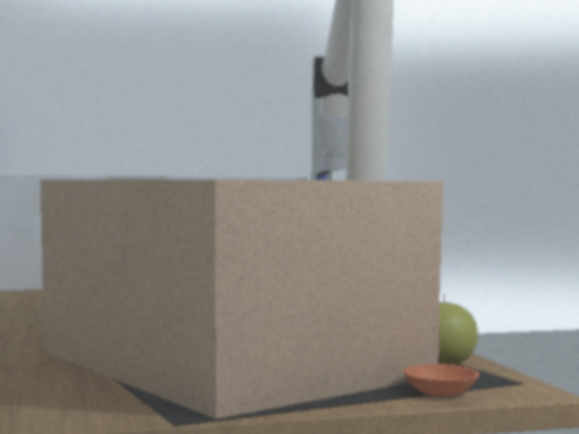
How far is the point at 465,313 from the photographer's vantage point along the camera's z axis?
102.8cm

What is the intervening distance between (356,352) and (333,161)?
92.3 centimetres

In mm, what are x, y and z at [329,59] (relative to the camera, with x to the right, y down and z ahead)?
(74, -287, 1642)

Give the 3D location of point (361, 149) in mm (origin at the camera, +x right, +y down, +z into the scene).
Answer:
(105, -97, 1284)

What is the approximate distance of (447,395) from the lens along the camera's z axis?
2.936ft

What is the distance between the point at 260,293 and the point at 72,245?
313 mm

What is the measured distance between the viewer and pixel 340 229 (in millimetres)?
887

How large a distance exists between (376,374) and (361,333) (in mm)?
51

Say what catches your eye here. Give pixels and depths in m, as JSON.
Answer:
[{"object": "bowl", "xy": [440, 372], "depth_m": 0.945}]

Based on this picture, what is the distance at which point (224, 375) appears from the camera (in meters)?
0.805

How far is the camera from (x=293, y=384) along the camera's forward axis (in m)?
0.856

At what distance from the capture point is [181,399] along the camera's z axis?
0.849m

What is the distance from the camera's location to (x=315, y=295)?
869 millimetres

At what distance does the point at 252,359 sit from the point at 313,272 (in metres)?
0.108

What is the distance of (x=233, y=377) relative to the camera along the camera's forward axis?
0.811m
